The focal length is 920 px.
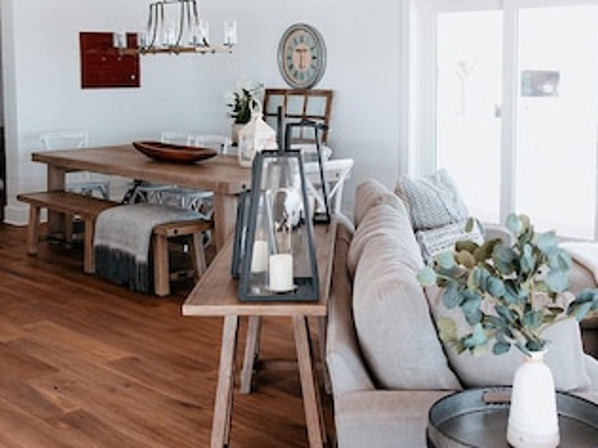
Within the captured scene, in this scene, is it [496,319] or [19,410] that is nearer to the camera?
[496,319]

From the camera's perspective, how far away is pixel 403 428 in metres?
2.40

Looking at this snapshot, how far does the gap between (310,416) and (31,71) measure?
234 inches

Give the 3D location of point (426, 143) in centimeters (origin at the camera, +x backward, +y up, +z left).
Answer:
(-730, 65, -102)

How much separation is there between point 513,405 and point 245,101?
4.69m

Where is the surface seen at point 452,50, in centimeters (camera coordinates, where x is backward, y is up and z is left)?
(-701, 135, -120)

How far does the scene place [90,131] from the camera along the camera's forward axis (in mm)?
8636

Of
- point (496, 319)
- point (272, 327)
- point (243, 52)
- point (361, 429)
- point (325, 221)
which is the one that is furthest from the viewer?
point (243, 52)

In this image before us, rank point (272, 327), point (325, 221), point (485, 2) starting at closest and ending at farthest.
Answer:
point (325, 221) → point (272, 327) → point (485, 2)

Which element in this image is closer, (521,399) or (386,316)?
(521,399)

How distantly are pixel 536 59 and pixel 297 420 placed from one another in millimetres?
3699

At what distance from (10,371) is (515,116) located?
3922mm

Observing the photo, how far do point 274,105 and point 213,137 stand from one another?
2.57 ft

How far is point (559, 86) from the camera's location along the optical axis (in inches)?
248

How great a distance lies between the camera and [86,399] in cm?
407

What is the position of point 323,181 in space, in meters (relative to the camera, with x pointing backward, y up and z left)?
(-3.78, 0.18, -0.10)

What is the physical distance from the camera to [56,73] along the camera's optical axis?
832 cm

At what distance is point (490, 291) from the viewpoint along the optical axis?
1.97 metres

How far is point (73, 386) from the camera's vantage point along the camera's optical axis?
4.23 m

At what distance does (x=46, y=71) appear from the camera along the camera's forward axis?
27.1 ft

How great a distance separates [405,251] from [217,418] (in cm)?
82

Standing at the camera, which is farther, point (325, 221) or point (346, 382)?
point (325, 221)

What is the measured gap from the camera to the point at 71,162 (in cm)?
673
